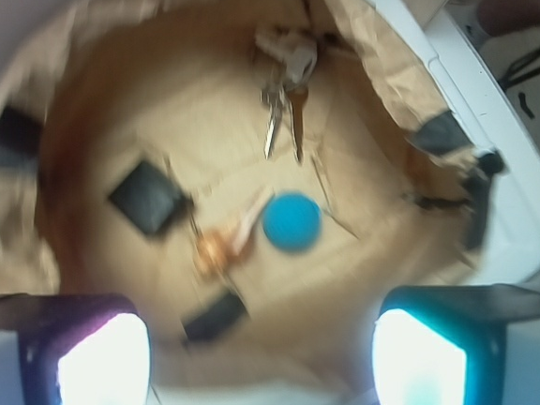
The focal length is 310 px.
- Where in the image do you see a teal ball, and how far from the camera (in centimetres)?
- (292, 223), 21.2 centimeters
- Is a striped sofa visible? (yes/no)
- no
